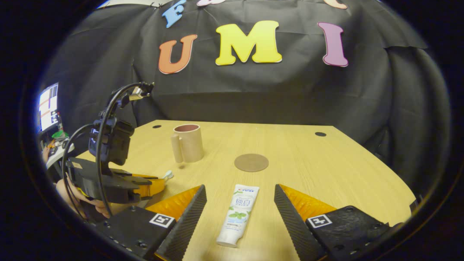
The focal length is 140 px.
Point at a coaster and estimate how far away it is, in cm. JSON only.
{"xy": [251, 163], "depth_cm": 36.0}
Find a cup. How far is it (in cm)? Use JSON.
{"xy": [189, 142], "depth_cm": 34.4}
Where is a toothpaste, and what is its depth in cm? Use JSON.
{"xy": [239, 214], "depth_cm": 18.0}
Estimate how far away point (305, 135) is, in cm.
53.3
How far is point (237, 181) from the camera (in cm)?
28.8
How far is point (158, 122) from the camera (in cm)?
79.2
